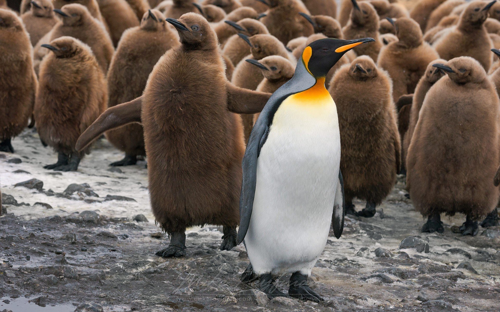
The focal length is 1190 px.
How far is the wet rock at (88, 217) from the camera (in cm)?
832.0
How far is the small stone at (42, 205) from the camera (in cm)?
882.8
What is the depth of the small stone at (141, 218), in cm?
867.2
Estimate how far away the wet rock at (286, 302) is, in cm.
587.5
